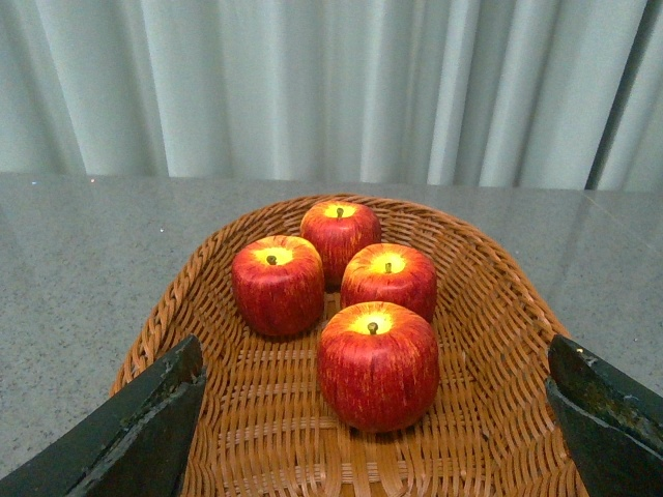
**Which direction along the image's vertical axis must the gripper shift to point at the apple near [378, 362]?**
down

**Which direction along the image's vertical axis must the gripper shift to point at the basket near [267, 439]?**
down

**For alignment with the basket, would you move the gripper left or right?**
left

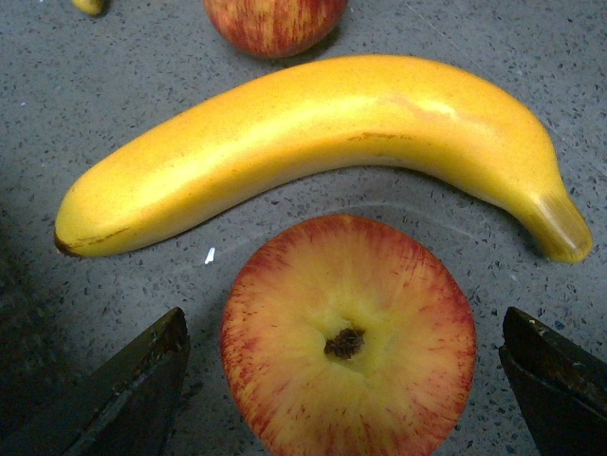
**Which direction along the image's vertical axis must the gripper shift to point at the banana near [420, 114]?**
up

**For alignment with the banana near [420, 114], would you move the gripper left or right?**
right

